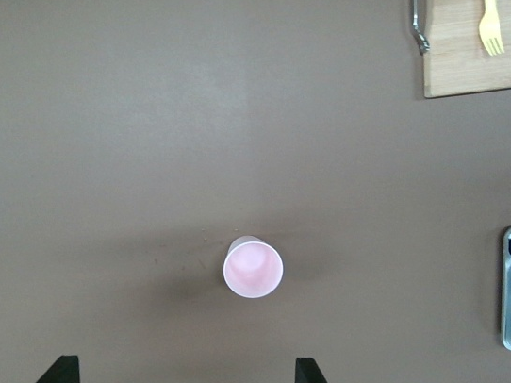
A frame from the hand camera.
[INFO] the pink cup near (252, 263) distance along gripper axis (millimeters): 386
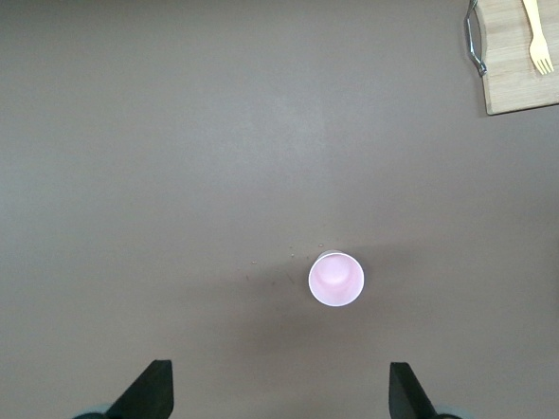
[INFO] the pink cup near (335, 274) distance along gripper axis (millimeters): 421
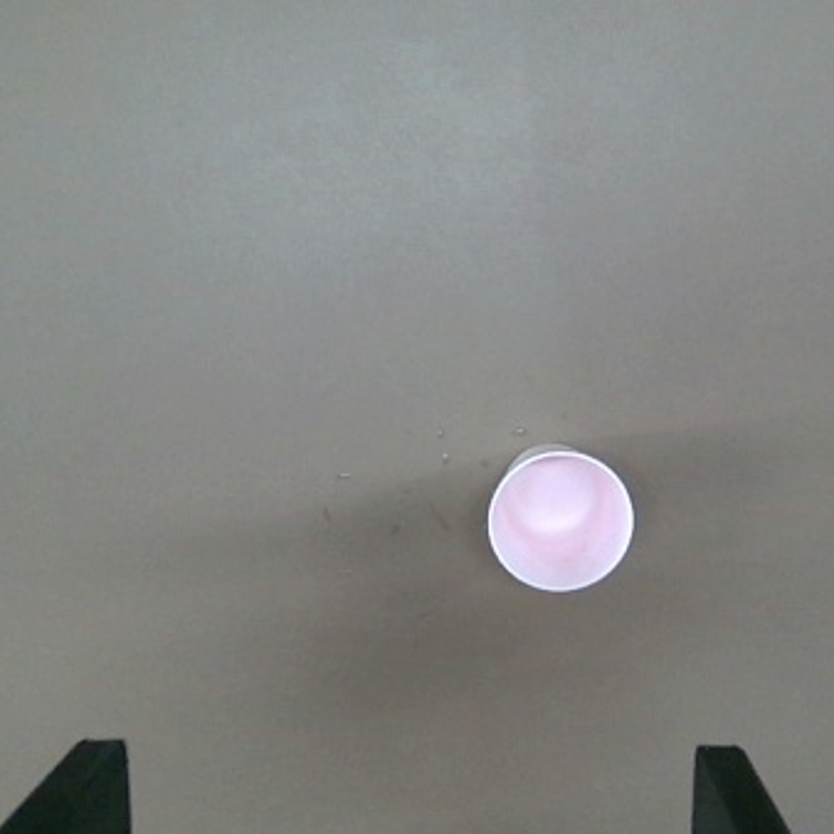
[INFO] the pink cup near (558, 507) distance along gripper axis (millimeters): 420
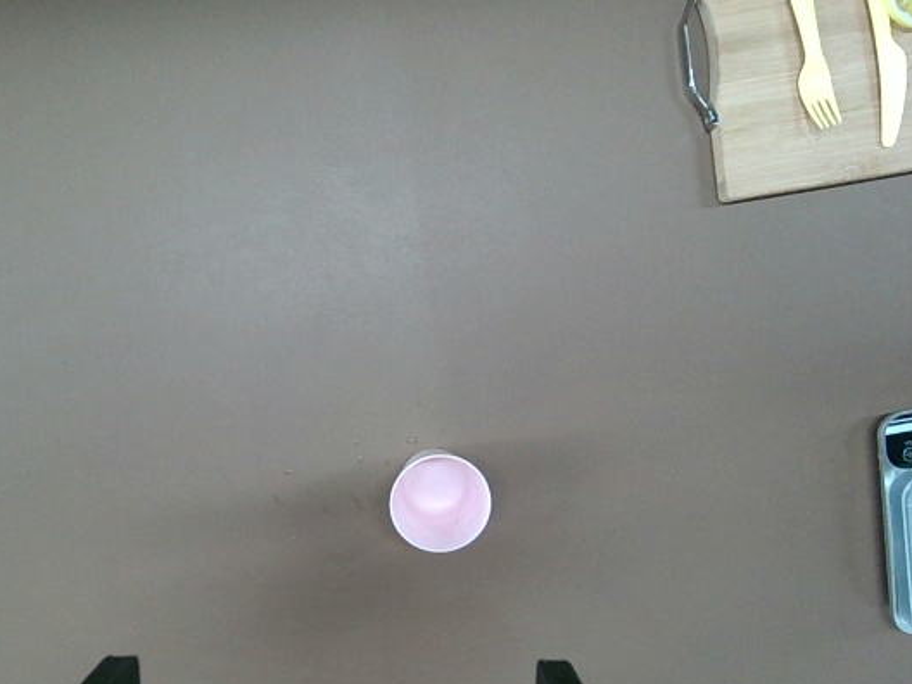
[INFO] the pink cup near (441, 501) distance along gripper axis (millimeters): 420
